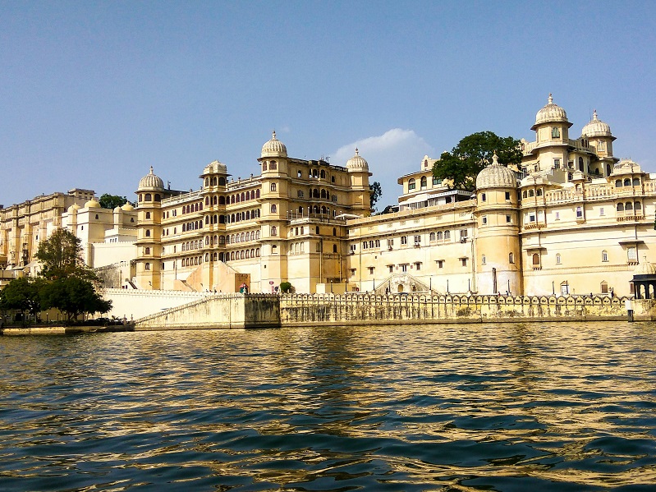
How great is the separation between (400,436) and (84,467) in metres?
5.41

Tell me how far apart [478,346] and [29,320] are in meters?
50.3

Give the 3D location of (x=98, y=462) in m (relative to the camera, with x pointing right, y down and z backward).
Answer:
(-3.73, 3.52, -11.54)

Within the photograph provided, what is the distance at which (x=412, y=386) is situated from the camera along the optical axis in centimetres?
1941

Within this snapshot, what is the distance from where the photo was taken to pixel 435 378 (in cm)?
2108

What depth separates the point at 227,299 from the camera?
58807 mm

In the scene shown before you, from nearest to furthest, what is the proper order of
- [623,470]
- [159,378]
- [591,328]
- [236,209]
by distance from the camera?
[623,470], [159,378], [591,328], [236,209]

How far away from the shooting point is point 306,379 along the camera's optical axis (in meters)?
21.5

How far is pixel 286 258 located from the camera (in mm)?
74166

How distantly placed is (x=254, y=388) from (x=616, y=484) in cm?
1200

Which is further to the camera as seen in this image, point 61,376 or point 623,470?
point 61,376

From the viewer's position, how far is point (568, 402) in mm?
16078

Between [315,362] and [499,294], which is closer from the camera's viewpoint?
[315,362]

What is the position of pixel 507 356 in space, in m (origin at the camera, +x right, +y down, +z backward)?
(6.84, 4.22, -26.74)

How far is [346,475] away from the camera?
10.3 meters

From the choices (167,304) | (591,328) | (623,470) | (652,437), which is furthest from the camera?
(167,304)

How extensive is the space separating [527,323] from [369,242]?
24.6m

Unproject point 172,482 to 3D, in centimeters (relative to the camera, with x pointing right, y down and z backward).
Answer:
(-224, 340, -1021)

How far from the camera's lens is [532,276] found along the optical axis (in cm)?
6174

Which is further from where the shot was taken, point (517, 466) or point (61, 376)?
point (61, 376)

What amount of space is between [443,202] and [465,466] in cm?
6106

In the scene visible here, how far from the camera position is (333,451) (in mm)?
11868

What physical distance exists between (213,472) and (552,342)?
25.7 meters
